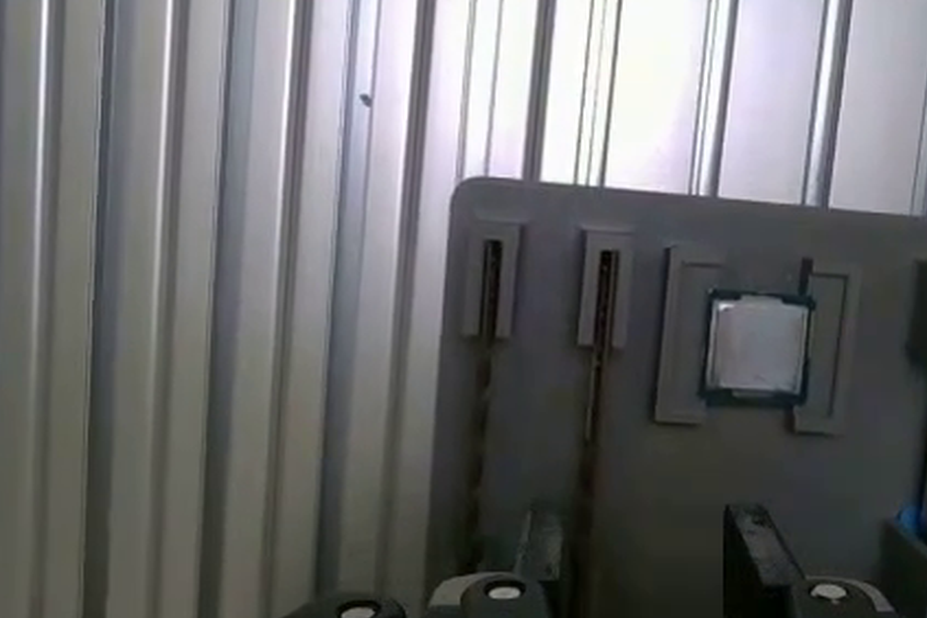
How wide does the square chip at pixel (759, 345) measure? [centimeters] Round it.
3cm.
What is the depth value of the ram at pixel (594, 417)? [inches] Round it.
12in.
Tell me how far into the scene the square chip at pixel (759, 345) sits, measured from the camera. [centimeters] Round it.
28cm.
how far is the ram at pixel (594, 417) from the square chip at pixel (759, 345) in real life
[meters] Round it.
0.06m.
